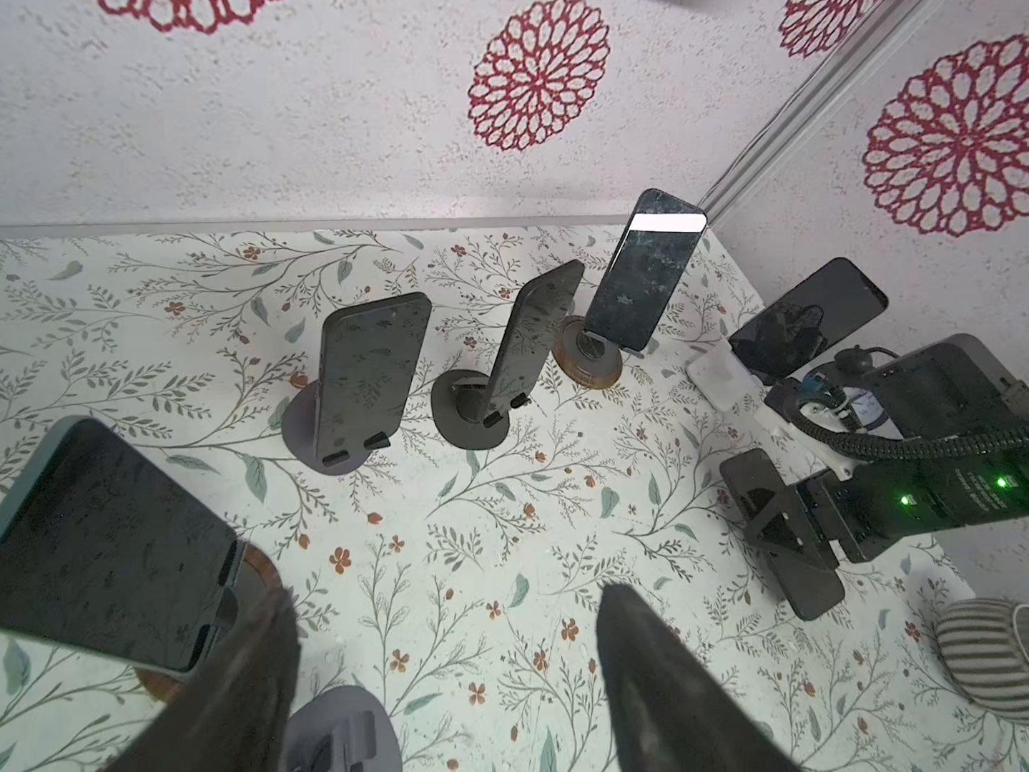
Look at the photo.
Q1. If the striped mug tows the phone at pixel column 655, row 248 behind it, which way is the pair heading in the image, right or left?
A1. Right.

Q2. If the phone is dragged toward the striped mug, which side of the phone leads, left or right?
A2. Right.

